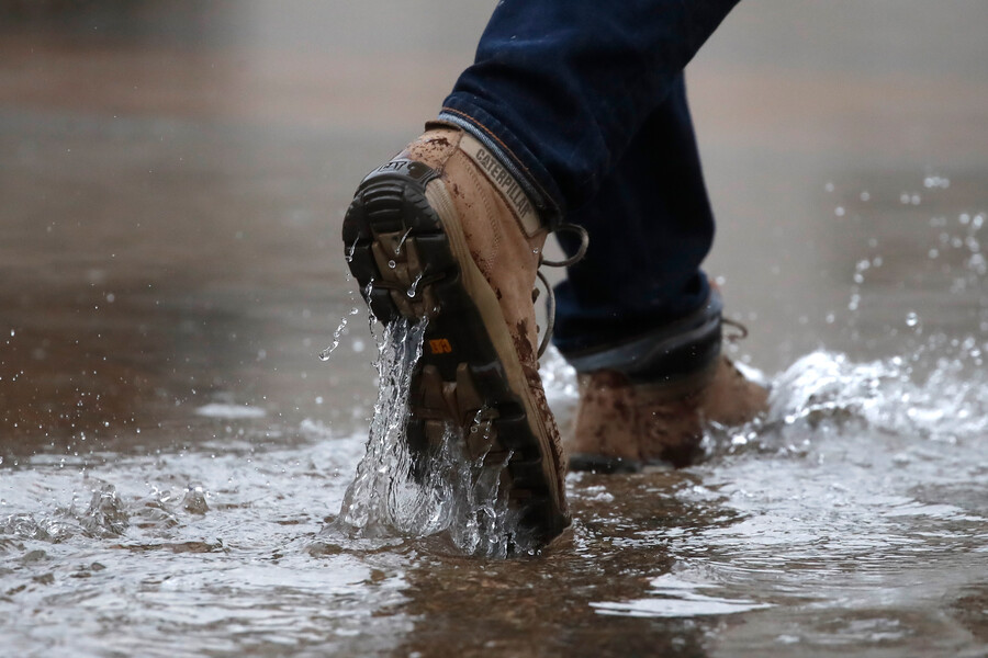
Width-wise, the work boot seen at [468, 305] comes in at 0.4 ft.
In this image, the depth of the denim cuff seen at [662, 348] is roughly 5.9 ft.
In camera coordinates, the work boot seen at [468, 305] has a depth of 4.7 ft.
